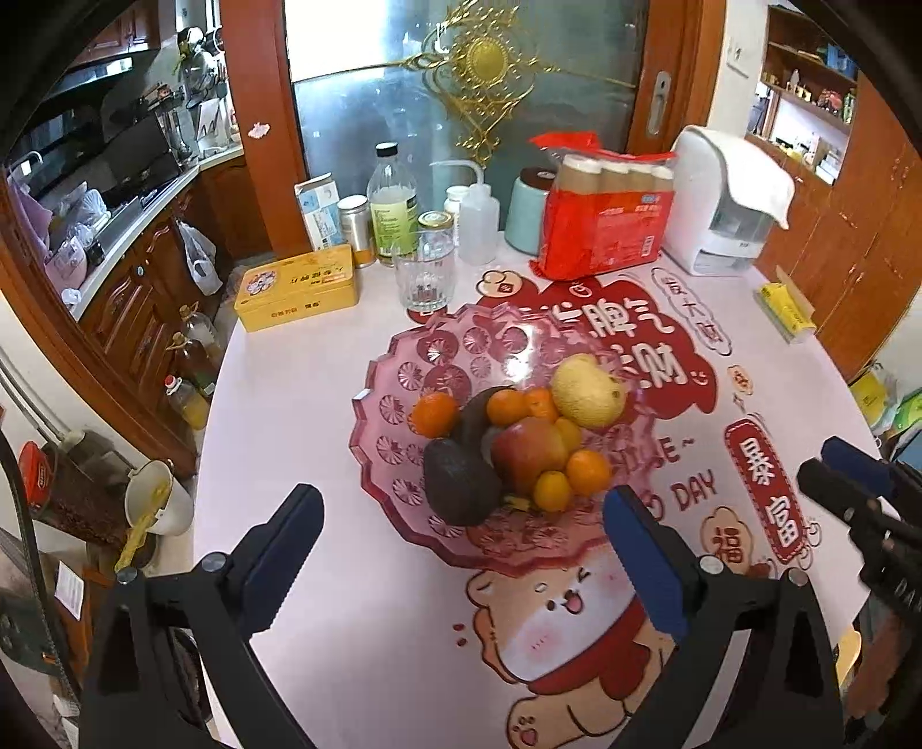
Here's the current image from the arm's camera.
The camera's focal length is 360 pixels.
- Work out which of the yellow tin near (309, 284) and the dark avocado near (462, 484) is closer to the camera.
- the dark avocado
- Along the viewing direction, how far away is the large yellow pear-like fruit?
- 29.0 cm
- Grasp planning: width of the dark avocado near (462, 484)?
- 5.9 cm
